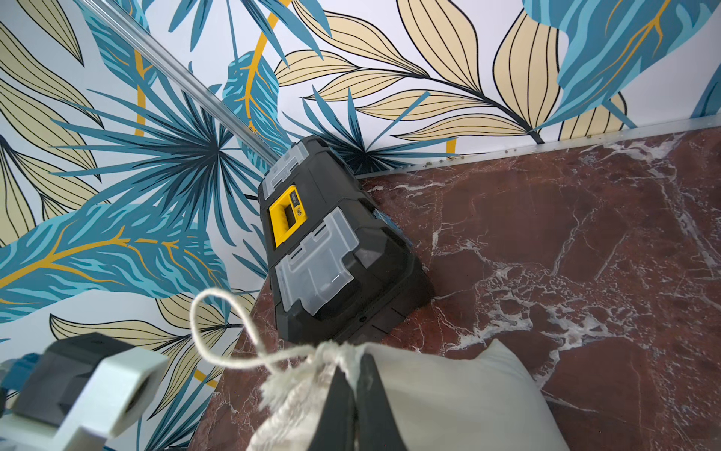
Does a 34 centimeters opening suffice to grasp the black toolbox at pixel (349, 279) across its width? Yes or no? yes
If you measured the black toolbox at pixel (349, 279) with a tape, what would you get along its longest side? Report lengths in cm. Roughly 39.3 centimeters at its longest.
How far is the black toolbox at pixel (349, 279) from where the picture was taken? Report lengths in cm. Looks like 30.8 centimeters.
